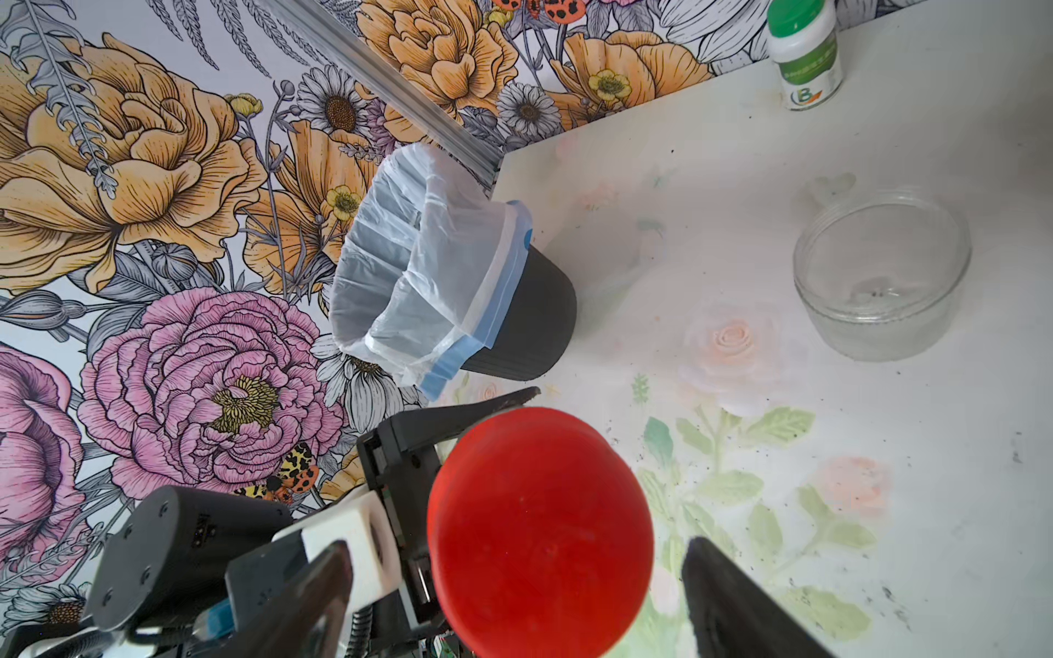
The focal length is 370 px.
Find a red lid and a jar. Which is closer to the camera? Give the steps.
Red lid: pixel (539, 517), depth: about 10.1 cm
Jar: pixel (802, 21), depth: about 32.1 cm
Compare the depths: 10.1 < 32.1
Closer to the camera: red lid
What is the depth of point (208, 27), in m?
0.529
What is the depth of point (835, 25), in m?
0.327
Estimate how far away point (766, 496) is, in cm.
33.5
